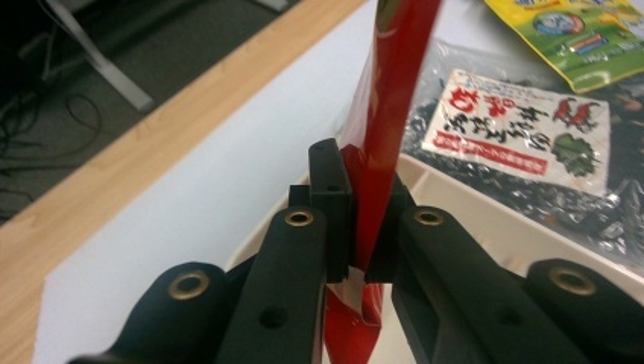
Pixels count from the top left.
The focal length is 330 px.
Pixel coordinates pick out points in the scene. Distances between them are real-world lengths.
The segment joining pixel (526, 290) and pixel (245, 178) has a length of 10 inches.
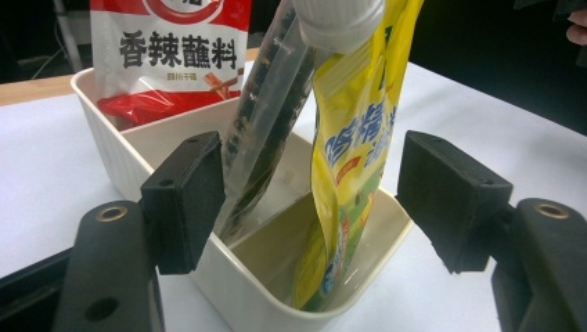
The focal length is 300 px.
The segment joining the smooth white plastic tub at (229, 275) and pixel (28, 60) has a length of 83 inches.
